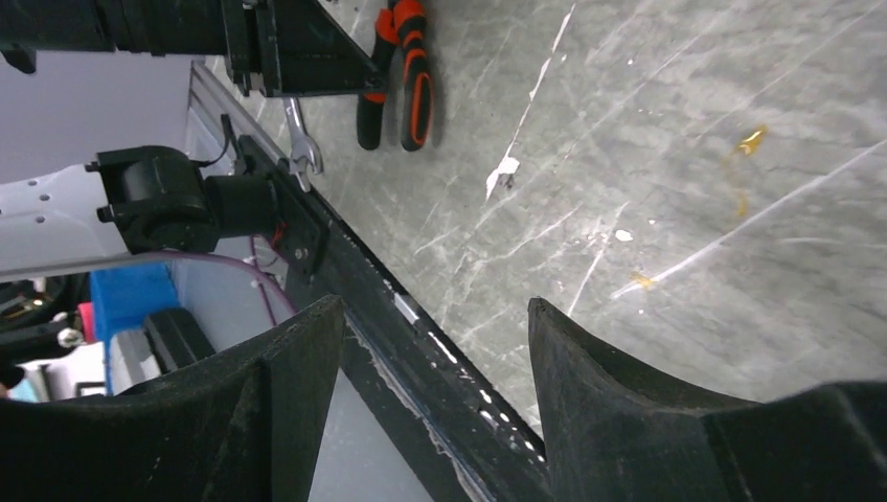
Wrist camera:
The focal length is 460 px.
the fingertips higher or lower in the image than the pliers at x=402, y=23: Lower.
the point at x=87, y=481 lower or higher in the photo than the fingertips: Lower.
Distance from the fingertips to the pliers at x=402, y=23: 21.9 centimeters.
